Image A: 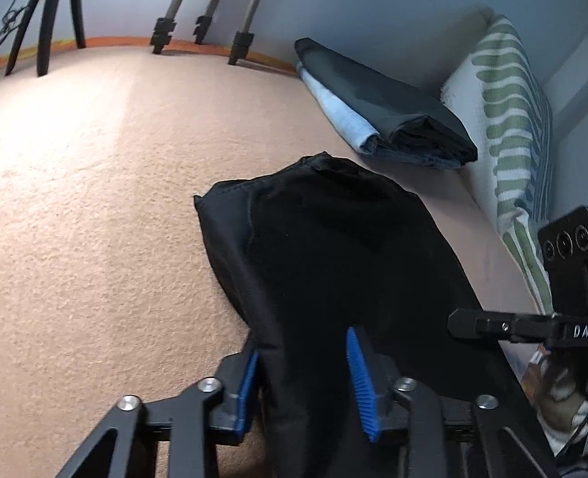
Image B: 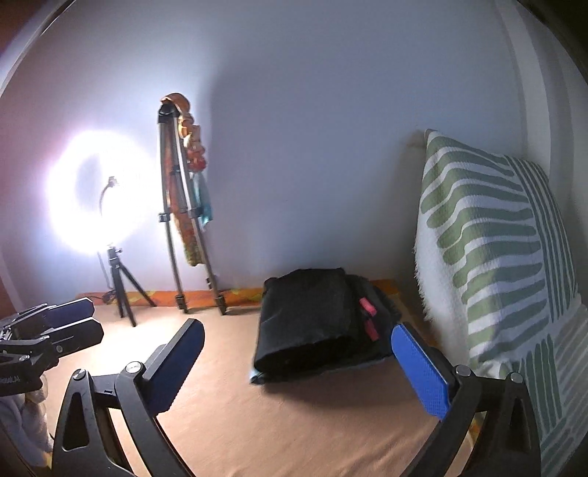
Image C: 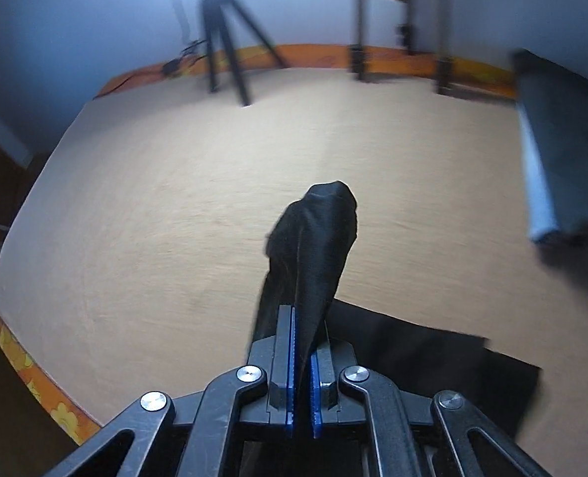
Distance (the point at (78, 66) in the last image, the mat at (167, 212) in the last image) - 22.9 inches
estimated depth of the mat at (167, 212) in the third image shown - 13.3 inches
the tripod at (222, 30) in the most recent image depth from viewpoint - 13.0 inches
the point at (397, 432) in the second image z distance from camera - 8.7 inches
